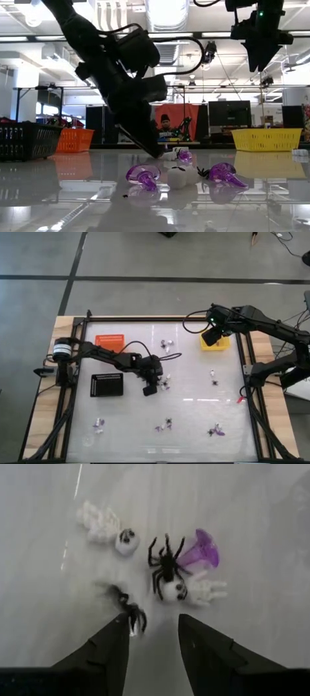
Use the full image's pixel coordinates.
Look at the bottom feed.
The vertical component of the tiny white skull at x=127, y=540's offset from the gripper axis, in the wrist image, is thirty-nine millimetres up.
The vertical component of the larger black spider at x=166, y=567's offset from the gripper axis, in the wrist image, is twenty-five millimetres up.
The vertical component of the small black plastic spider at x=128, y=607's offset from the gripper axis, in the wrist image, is seven millimetres up.
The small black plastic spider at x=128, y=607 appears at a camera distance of one hundred eleven millimetres.
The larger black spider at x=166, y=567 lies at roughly one hundred sixteen millimetres from the camera.
